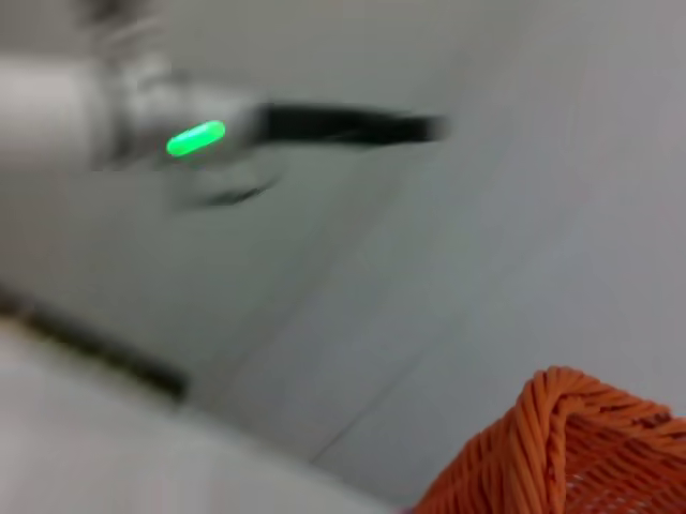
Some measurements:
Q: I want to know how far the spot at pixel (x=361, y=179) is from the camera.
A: 121.5 centimeters
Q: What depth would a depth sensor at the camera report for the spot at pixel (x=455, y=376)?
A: 84.2 centimeters
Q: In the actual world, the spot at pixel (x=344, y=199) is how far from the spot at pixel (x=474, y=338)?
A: 48.0 centimeters
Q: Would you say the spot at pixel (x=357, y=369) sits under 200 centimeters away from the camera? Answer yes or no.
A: yes
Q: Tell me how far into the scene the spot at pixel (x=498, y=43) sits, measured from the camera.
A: 105.0 centimeters
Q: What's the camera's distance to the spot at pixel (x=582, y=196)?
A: 80.9 centimeters
